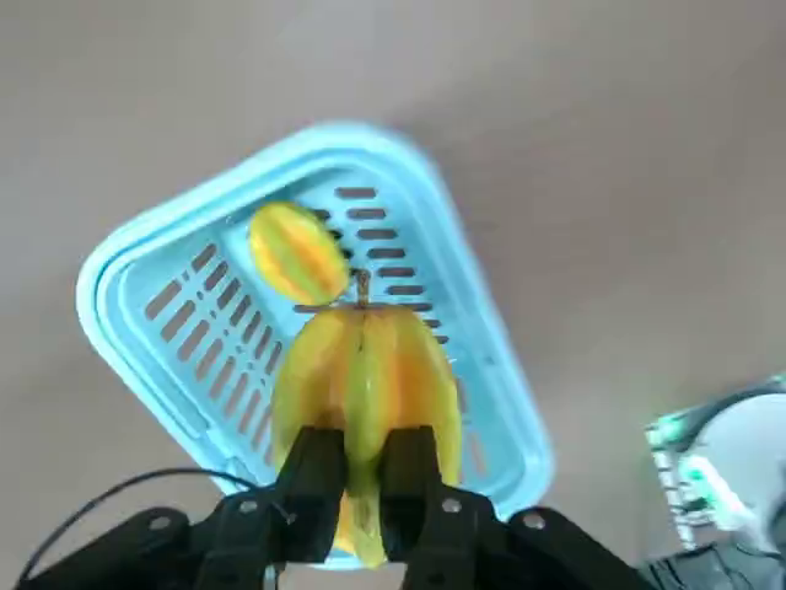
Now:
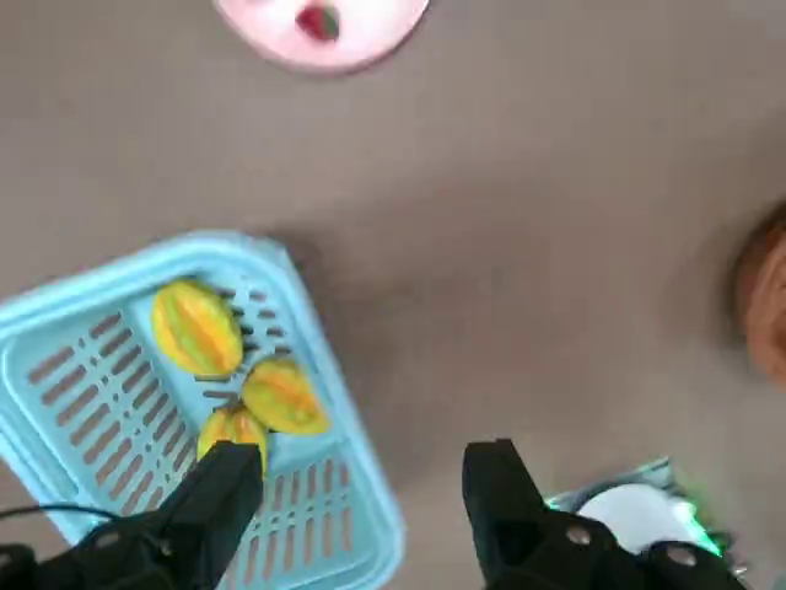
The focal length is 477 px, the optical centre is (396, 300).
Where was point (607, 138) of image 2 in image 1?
out of view
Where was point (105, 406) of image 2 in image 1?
[218, 341]
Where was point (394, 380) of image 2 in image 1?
[505, 297]
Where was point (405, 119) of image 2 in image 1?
out of view
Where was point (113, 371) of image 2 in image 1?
[219, 305]
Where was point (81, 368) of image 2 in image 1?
[190, 302]
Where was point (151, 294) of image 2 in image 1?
[248, 218]
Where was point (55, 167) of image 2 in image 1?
[129, 88]
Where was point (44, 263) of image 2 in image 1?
[131, 198]
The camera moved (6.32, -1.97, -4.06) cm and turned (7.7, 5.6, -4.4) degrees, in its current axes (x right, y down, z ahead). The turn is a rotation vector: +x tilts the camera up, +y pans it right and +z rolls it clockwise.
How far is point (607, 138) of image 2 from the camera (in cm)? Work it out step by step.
Same point in image 1: out of view, so can't triangulate
Depth by eye ~ 46.5 cm
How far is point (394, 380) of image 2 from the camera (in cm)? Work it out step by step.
Same point in image 1: (505, 297)
Lens distortion: small
Without the rotation = (505, 297) rotated by (-7.7, -5.6, 4.4) degrees = (455, 367)
Disparity in x = 455 - 394 = 61 px
Pixels from centre = 455 - 396 = 59 px
Depth = (focal length * move right - pixels from centre * move ahead) / disparity = (477 * 6.32 - 59 * (-4.06)) / 61 = (3014.64 - (-239.54)) / 61 = 3254.18 / 61 = 53.3 cm
